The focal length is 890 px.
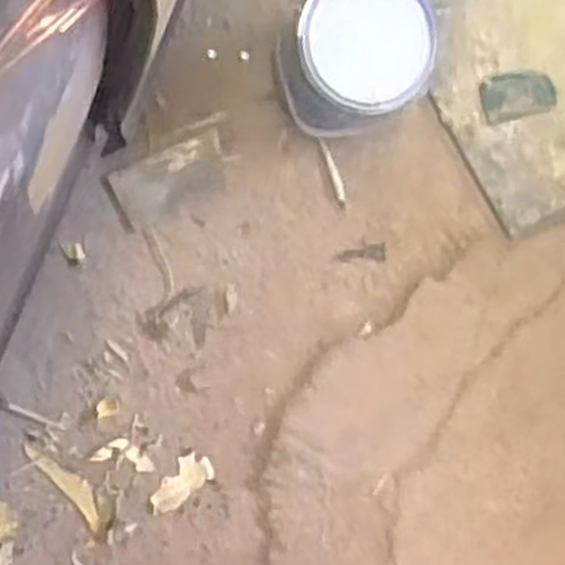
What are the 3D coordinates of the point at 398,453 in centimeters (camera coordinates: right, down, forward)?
(15.1, 22.2, 114.6)

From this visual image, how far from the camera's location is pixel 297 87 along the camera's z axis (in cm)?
105.4

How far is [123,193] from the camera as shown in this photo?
1.104 metres

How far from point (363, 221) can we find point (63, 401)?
443 mm

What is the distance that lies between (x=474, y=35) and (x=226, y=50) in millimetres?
315

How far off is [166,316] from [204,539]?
28.7 cm

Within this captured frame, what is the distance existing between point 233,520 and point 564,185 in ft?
1.993

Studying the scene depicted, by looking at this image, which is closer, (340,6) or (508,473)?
(340,6)

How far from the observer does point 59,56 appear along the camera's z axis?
0.440 meters

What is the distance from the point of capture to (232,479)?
3.660ft

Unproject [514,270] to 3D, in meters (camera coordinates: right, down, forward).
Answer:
(0.298, -0.014, 1.165)

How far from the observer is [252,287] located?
113.2cm

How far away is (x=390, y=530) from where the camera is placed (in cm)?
112.8

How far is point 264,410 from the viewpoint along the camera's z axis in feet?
3.704

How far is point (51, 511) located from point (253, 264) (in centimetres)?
40.0

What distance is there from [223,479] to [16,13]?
32.84 inches

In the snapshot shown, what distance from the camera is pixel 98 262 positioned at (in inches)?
43.33

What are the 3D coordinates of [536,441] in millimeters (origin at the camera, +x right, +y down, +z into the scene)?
(330, 207, 1154)

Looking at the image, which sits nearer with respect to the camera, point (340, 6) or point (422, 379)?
point (340, 6)

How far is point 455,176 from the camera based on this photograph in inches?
46.13

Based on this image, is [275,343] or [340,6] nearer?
[340,6]
